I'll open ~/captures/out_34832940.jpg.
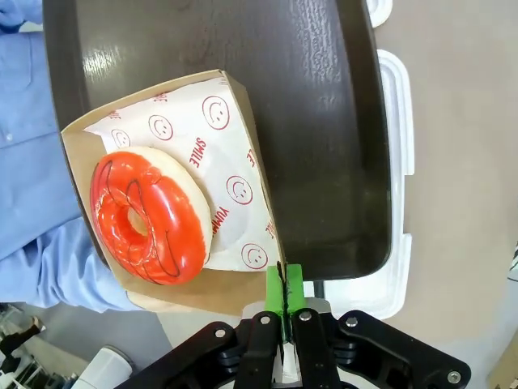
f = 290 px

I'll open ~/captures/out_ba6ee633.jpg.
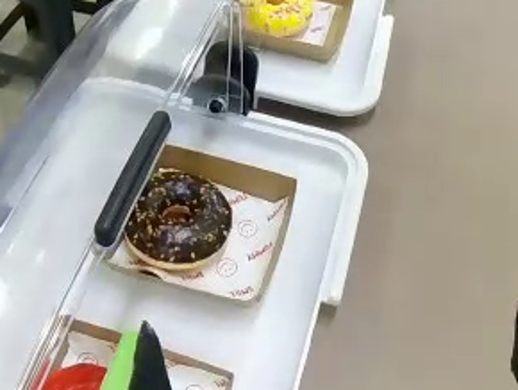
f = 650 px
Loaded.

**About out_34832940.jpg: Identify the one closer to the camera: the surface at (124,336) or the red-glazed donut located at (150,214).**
the red-glazed donut located at (150,214)

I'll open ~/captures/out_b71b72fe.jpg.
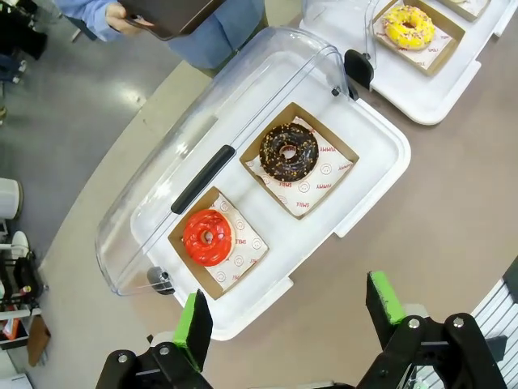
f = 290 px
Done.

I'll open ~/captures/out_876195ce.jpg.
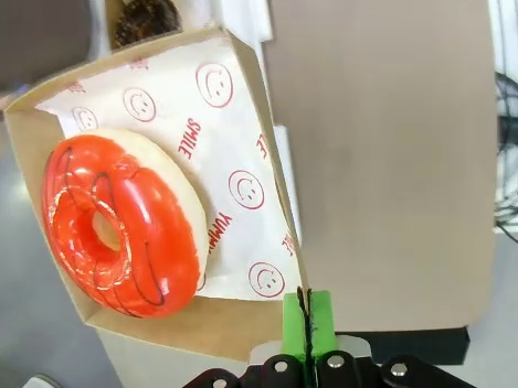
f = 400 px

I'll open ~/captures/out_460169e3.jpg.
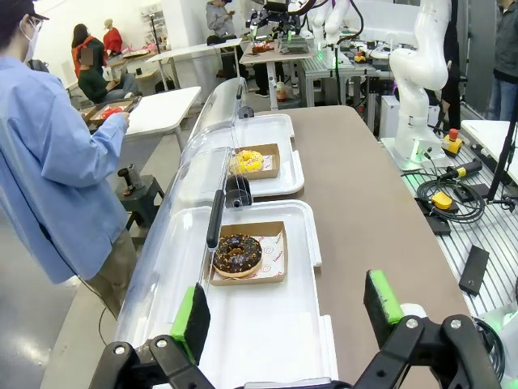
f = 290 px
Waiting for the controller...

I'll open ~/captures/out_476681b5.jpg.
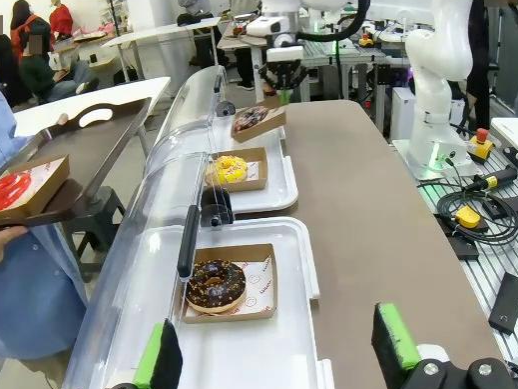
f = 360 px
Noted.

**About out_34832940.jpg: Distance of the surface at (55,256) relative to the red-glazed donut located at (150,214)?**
35.9 cm

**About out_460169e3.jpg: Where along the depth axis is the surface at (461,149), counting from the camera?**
99.1 cm

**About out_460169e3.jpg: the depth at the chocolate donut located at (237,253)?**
51.9 cm

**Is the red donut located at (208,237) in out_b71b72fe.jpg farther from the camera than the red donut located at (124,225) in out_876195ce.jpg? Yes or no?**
yes

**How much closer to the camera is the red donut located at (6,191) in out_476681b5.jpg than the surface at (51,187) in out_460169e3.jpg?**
13.7 cm

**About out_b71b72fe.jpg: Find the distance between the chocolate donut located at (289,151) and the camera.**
45.2 cm

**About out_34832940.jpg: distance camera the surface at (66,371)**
327.3 cm

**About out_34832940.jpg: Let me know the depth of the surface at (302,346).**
8.5 cm

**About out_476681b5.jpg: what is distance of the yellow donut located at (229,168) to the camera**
76.0 cm

